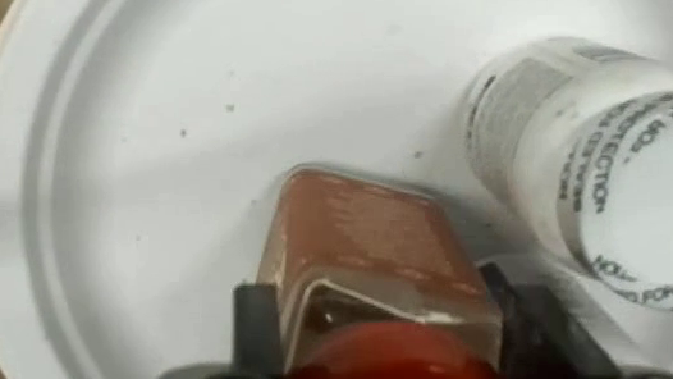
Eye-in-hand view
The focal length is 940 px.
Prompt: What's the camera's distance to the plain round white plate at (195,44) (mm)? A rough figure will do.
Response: ~242 millimeters.

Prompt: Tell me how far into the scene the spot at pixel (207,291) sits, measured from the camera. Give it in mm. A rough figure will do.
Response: ~260 millimeters.

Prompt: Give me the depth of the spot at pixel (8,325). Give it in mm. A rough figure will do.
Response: ~237 millimeters.

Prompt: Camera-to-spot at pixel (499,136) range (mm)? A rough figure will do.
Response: ~217 millimeters.

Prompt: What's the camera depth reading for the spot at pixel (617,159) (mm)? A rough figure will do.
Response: ~173 millimeters.

